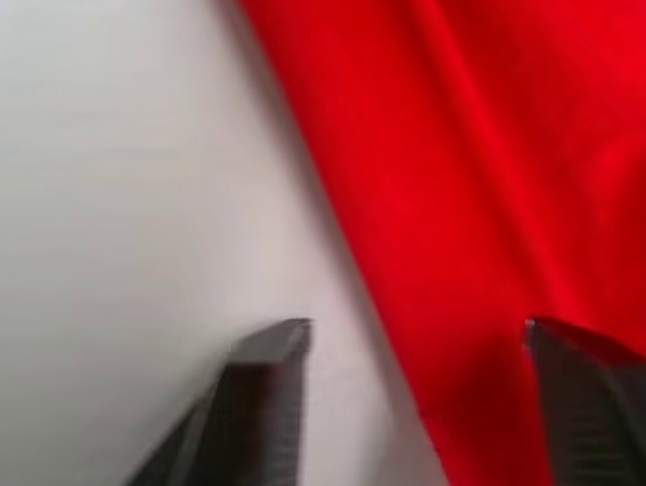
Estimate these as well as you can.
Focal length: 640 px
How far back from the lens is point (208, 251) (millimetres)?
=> About 101 mm.
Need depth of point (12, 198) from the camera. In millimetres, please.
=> 97 mm, roughly.
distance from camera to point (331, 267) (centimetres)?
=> Estimated at 10.3 cm.
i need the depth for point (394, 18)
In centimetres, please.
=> It's about 11.0 cm away.
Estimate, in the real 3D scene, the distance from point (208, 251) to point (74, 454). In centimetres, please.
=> Somewhere around 3.4 cm.
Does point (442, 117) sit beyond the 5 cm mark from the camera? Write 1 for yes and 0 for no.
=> 1
